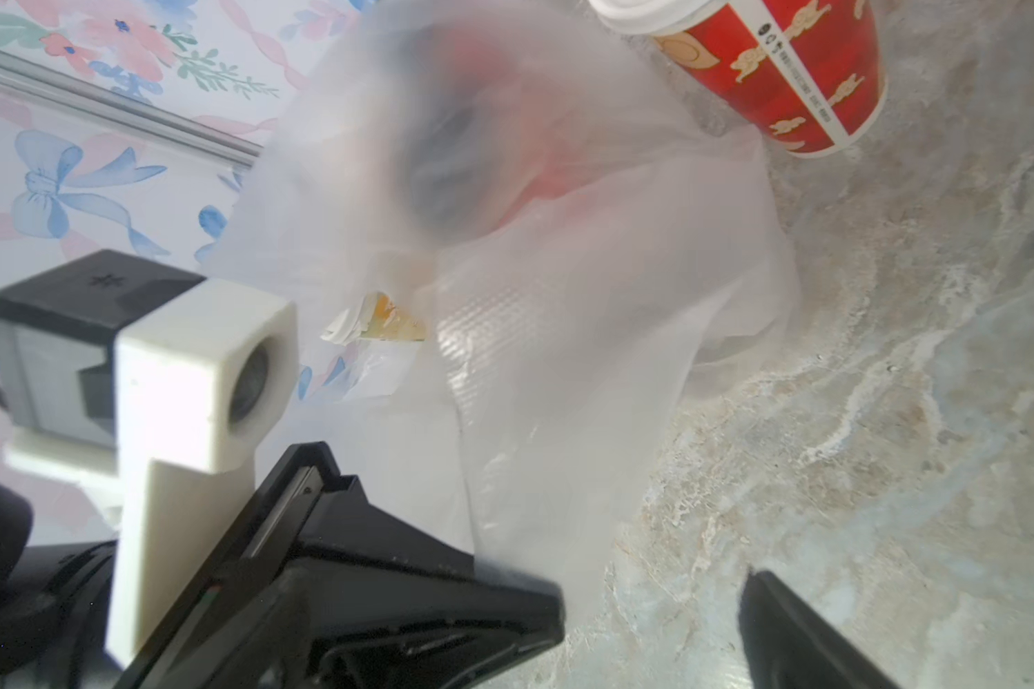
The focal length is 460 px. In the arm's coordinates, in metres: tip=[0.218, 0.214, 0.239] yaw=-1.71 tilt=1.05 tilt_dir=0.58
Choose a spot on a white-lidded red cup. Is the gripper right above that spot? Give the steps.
White-lidded red cup: pixel (734, 25)
Where the gripper would land: (867, 517)
Offset right in the picture ≈ 0.019 m (as if seen from straight overhead; perspective puts the point's pixel left of the landing spot)
Offset up in the picture ≈ 0.173 m
Picture right, in the arm's axes = (cos(yaw), sin(yaw)) = (cos(-1.71), sin(-1.71)) = (-0.139, -0.990)
Picture up, in the arm's axes = (-sin(yaw), cos(yaw)) = (0.990, -0.139)
Move = offset right × picture right + offset up × picture up = 0.019 × (-0.139, -0.990) + 0.173 × (0.990, -0.139) = (0.169, -0.043) m
Target = tip + move = (0.218, 0.214) + (0.169, -0.043) = (0.387, 0.171) m
Length of the move = √(0.169² + (-0.043)²) = 0.174 m
Lined up (within 0.02 m)? 0.174 ≥ 0.02, so no
